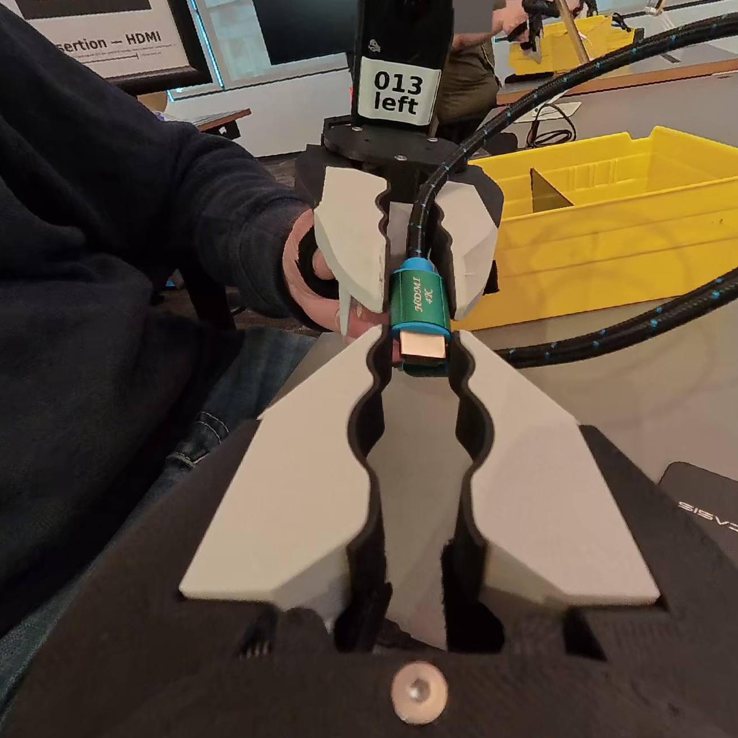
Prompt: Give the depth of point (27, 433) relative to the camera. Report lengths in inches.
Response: 10.5 inches

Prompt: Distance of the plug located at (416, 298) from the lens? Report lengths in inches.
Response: 5.7 inches

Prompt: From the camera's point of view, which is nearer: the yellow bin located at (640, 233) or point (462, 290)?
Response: Point (462, 290)

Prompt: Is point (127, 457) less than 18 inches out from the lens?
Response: Yes

